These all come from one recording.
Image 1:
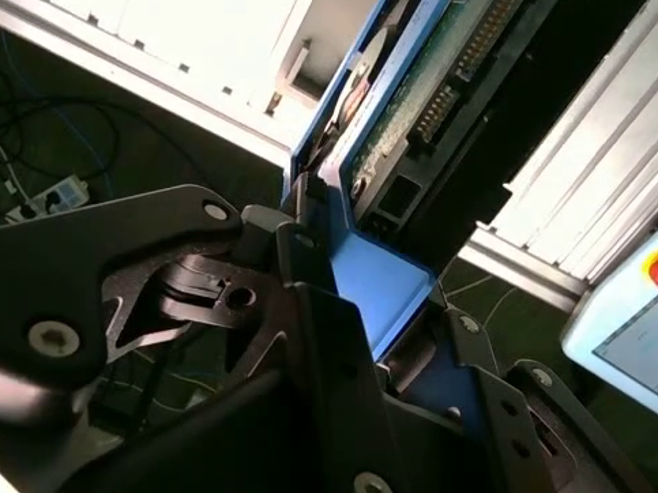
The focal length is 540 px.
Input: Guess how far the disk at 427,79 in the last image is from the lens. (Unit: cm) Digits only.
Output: 13.3
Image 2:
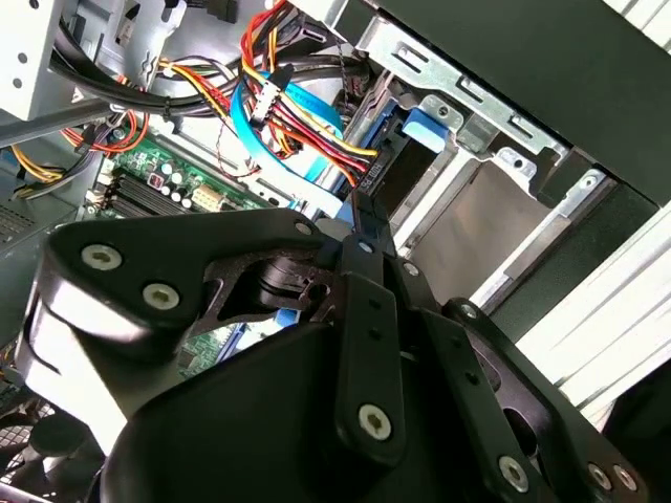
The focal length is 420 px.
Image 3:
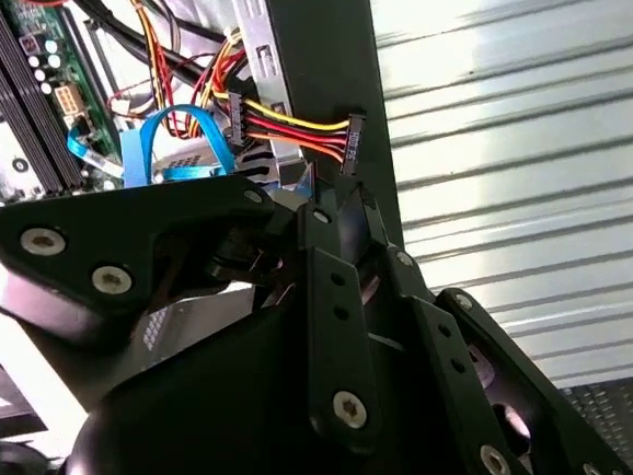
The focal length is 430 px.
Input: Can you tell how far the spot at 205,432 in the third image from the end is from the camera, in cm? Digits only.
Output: 6.9
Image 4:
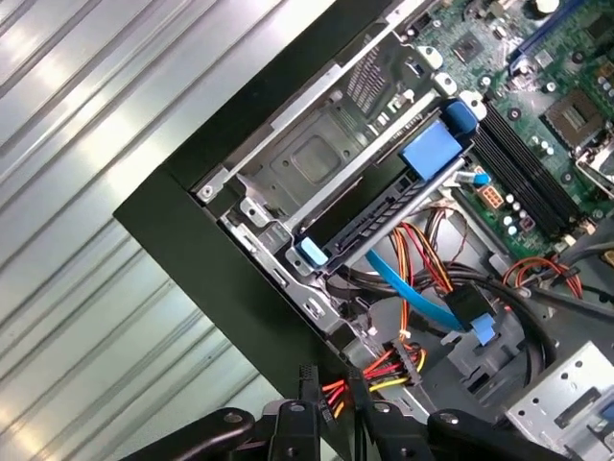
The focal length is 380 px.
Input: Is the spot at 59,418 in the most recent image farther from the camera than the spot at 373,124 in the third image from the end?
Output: yes
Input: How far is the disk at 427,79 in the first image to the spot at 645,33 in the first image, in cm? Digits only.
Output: 41.7
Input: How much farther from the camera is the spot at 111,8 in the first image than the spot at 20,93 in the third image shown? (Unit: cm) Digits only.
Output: 12.9
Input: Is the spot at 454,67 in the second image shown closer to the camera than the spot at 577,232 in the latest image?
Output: yes
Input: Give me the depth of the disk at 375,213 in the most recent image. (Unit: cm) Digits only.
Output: 20.5
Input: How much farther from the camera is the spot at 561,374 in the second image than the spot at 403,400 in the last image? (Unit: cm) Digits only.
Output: 20.0
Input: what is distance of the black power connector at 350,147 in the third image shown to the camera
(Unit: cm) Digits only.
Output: 16.6
